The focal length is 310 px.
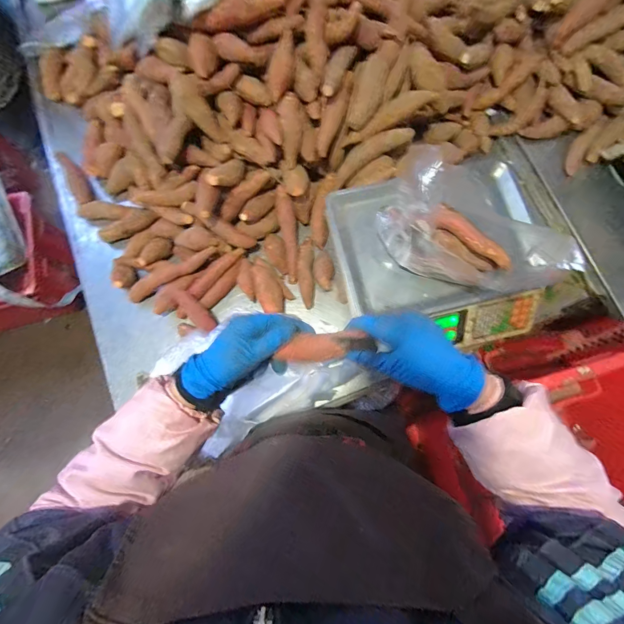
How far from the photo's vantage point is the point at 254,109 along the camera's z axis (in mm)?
526

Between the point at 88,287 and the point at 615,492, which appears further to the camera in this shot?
the point at 88,287

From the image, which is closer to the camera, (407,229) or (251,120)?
(407,229)

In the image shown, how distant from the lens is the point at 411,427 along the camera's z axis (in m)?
0.77

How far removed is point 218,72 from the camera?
49.2 cm

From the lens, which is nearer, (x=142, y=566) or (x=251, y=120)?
(x=142, y=566)

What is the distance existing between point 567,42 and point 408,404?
0.82m

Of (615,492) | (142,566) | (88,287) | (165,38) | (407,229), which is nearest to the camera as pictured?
(142,566)

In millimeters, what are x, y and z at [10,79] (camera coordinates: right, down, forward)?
(-868, -672, 895)

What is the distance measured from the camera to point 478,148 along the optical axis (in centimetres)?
64.0

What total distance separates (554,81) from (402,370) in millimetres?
712

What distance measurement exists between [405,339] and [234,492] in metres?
0.21

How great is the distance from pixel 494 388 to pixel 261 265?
439 millimetres

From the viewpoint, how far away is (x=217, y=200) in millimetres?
567

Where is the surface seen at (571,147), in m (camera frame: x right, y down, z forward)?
(0.550, -0.348, 0.629)

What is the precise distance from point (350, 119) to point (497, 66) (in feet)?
1.16

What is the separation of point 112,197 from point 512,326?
0.86 m

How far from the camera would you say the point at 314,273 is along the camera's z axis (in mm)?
593

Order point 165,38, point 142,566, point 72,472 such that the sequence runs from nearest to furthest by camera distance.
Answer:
point 142,566 < point 72,472 < point 165,38

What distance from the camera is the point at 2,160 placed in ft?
4.15

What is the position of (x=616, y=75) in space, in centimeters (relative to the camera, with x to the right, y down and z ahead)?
(59.9, -46.5, 58.1)

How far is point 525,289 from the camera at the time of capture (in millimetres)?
500

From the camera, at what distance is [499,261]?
1.463 feet
